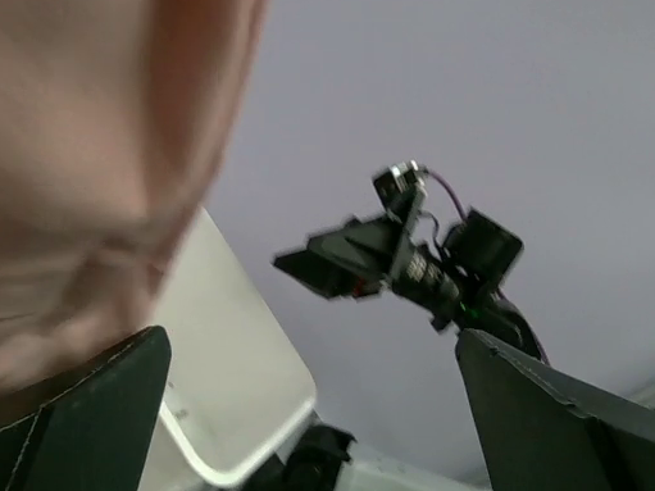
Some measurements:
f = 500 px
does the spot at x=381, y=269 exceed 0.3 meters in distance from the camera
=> Yes
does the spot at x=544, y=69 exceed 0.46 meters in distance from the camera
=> Yes
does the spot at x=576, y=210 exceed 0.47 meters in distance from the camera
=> Yes
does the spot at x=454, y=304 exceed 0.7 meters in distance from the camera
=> No
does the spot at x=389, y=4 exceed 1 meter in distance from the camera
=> No
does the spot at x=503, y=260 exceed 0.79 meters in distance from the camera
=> No
